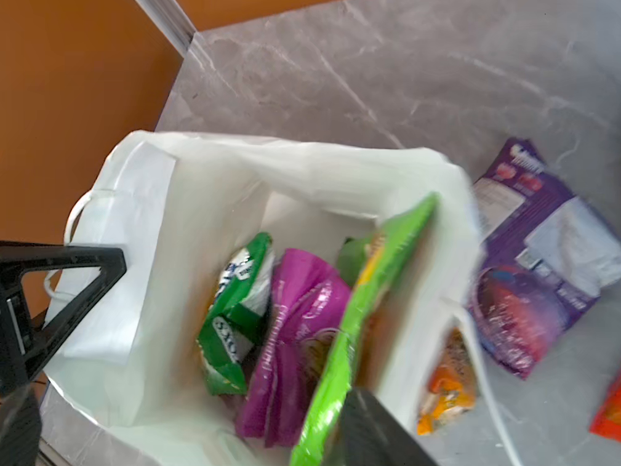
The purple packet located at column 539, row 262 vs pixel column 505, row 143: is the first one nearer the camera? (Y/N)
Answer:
Y
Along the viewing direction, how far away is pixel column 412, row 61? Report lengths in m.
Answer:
0.555 metres
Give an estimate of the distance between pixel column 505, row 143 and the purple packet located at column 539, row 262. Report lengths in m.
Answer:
0.134 metres
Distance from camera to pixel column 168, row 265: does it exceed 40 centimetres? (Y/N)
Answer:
N
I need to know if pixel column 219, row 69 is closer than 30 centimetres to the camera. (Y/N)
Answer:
N
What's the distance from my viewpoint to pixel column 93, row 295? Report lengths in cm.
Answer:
22.2 centimetres
